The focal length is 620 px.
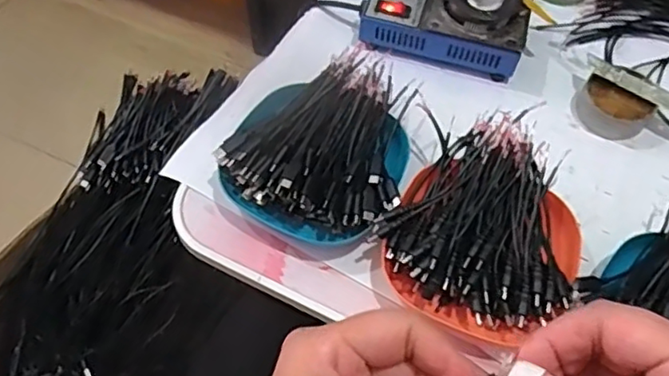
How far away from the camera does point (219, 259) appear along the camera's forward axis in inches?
18.93

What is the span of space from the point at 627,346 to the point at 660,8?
0.512 metres

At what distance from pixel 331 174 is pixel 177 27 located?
1.012 meters

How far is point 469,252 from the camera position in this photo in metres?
0.443

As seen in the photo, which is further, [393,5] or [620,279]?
[393,5]

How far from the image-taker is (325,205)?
0.454 m

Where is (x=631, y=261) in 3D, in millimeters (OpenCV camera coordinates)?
(219, 54, 451)

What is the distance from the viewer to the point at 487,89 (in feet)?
1.877

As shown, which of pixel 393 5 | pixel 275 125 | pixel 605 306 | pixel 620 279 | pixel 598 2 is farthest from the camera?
pixel 598 2

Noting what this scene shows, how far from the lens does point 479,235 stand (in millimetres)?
447

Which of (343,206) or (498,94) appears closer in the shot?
(343,206)

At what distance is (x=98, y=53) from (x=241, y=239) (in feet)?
3.307

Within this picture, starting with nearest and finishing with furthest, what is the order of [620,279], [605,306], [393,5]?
1. [605,306]
2. [620,279]
3. [393,5]

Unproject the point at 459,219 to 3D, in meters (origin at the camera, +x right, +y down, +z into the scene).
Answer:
(0.091, 0.023, 0.446)

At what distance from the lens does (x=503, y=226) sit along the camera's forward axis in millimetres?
451

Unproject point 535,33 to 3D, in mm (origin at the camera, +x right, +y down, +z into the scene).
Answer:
(200, -154, 609)

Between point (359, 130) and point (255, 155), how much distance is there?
0.087 metres

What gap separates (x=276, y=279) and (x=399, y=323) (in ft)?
0.779

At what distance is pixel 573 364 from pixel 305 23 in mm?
459

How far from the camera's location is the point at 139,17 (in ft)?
4.464

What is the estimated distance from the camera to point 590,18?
626 millimetres

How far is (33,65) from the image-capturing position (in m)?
1.293

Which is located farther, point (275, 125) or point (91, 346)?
point (91, 346)
